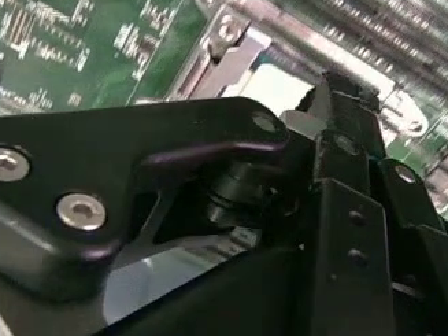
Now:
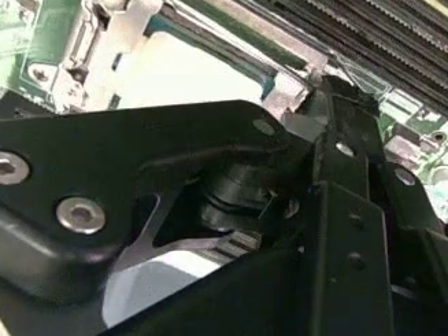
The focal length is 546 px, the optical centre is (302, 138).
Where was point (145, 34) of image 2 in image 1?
[252, 68]
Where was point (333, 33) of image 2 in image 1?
[406, 64]
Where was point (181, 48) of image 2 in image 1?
[281, 79]
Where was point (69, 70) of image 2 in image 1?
hidden
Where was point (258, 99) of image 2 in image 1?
hidden
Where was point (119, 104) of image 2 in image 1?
hidden
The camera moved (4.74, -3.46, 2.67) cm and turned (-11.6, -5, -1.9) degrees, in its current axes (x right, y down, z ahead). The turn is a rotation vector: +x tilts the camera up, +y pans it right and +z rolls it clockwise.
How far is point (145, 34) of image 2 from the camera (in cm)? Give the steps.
Match in image 1: (252, 68)
Lens distortion: small
Corrected for the turn = (252, 68) rotated by (11.6, 5, 1.9) degrees = (303, -49)
Shift in x = 303 - 145 = 158 px
Pixels from centre = 303 - 302 = 1 px
Depth = (focal length * move right - pixels from centre * move ahead) / shift = (546 * 4.74 - 1 * 2.67) / 158 = (2588.04 - 2.67) / 158 = 2585.37 / 158 = 16.4 cm
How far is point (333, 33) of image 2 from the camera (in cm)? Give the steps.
Match in image 1: (406, 64)
Lens distortion: small
Corrected for the turn = (406, 64) rotated by (11.6, 5, 1.9) degrees = (468, -52)
Shift in x = 468 - 333 = 135 px
Pixels from centre = 468 - 302 = 166 px
Depth = (focal length * move right - pixels from centre * move ahead) / shift = (546 * 4.74 - 166 * 2.67) / 135 = (2588.04 - 443.22) / 135 = 2144.82 / 135 = 15.9 cm
